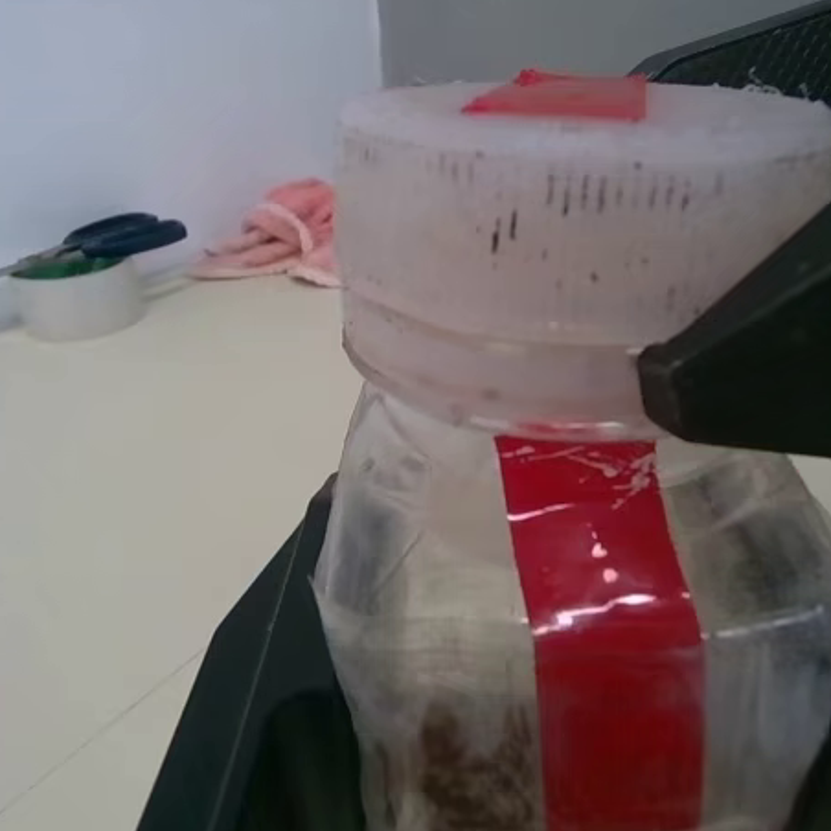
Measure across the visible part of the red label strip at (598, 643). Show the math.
Actual span ≈ 1.3 cm
Edge pixels: (535, 652), (699, 631)
Span in the image = √((699 - 535)² + (652 - 631)²) = 165 px
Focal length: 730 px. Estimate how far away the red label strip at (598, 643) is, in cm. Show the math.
Distance = focal length · actual span / span in the image = 730 · 1.3 / 165 = 5.8 cm
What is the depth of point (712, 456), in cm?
6.3
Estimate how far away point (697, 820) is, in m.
0.060
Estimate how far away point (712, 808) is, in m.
0.060
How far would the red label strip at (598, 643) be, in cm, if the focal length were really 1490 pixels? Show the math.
Distance = focal length · actual span / span in the image = 1490 · 1.3 / 165 = 11.7 cm
